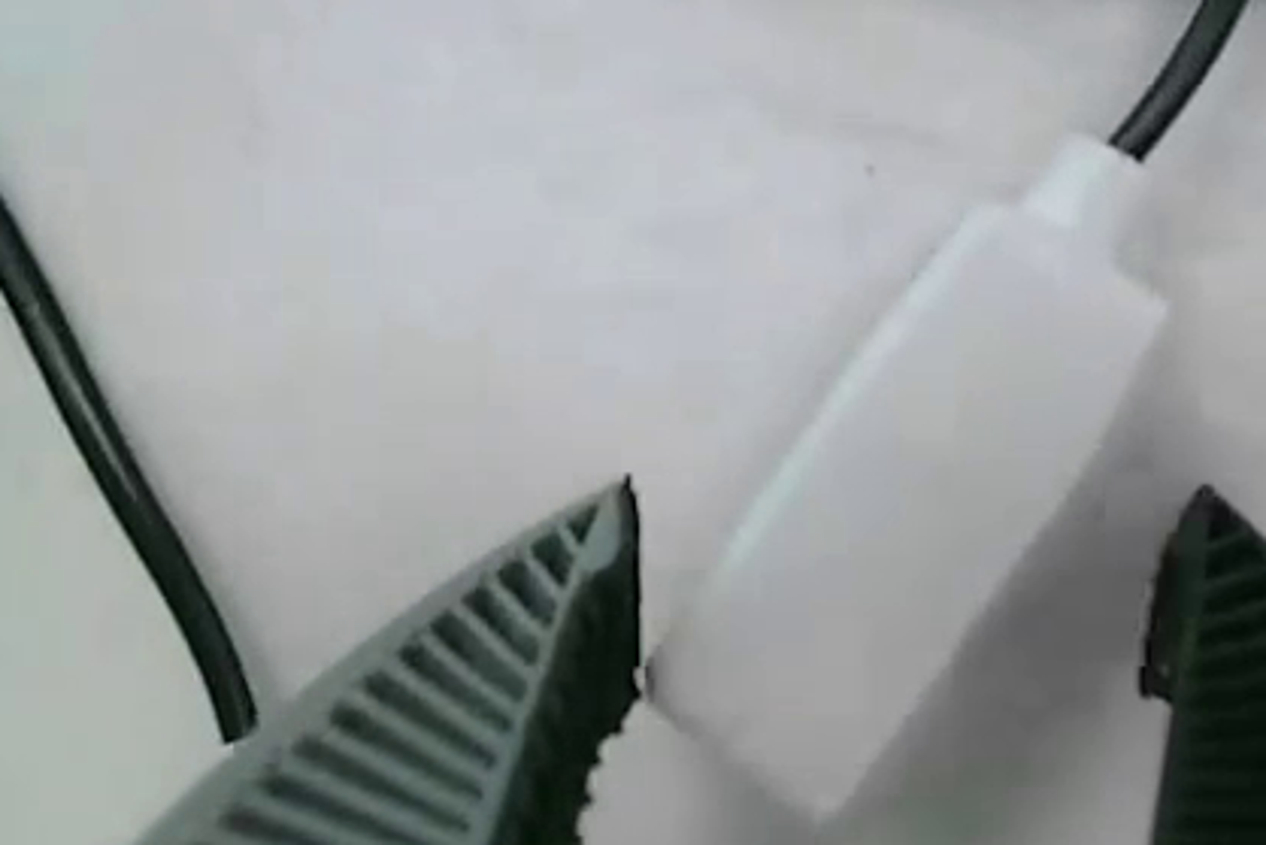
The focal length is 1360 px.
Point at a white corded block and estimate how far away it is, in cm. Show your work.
Pixel: (964, 428)
Endpoints: (731, 754), (1141, 183)
Size in pixels = sqrt((1141 - 731)^2 + (754 - 183)^2) = 703 px
Actual size: about 6.8 cm
Depth = focal length * actual size / size in pixels = 1360 * 6.8 / 703 = 13.2 cm
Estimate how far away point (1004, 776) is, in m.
0.151
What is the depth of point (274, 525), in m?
0.185
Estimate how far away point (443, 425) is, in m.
0.174
